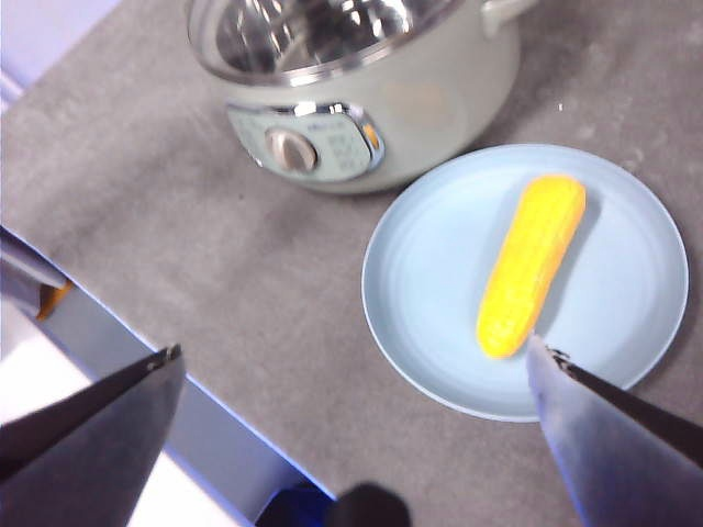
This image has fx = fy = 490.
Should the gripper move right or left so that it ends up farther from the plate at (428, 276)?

Left

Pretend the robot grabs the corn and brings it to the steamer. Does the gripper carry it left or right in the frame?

Left

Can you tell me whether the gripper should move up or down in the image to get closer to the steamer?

Up

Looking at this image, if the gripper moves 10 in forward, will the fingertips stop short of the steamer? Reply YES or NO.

NO

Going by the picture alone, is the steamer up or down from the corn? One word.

Up

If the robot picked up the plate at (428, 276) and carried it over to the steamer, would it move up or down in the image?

Up

